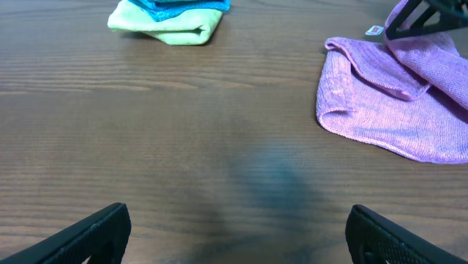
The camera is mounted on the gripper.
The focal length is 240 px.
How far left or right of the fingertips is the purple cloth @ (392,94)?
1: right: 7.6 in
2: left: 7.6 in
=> 1: right: 7.6 in
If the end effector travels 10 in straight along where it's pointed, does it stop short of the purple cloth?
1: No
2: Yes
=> 1: No
